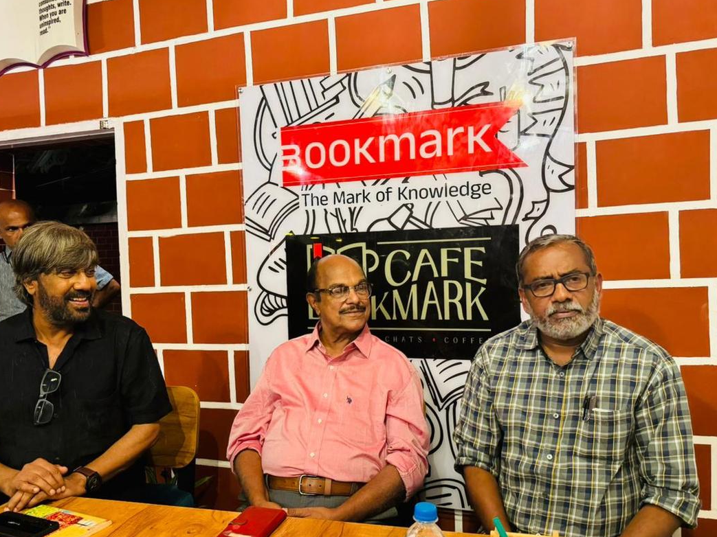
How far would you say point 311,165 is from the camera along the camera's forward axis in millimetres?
2325

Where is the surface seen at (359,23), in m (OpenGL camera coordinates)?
(0.00, 0.97, -2.25)

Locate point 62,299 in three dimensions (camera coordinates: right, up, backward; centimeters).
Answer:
(-99, -11, -187)

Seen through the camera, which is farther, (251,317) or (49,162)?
(49,162)

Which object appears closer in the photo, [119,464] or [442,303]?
[119,464]

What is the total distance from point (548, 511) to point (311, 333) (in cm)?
104

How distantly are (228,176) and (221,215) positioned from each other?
0.56ft

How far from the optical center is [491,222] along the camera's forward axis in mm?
2106

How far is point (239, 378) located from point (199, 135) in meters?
1.10

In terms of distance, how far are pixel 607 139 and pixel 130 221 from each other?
207cm

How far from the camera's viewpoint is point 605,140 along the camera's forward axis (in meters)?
1.97

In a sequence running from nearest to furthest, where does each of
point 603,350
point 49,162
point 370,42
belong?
point 603,350 < point 370,42 < point 49,162

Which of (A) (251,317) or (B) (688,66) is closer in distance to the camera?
(B) (688,66)

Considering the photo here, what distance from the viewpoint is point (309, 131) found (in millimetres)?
2318

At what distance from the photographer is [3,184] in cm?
337

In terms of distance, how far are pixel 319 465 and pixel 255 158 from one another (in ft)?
4.21

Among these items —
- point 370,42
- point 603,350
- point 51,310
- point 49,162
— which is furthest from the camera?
point 49,162

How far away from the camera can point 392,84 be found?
7.23ft

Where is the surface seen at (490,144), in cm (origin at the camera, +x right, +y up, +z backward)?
(48, 46, -209)

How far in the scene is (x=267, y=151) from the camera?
2382 millimetres

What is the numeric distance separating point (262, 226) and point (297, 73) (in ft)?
2.15

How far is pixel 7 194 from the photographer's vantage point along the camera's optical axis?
339 cm

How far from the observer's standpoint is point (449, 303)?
2.16m
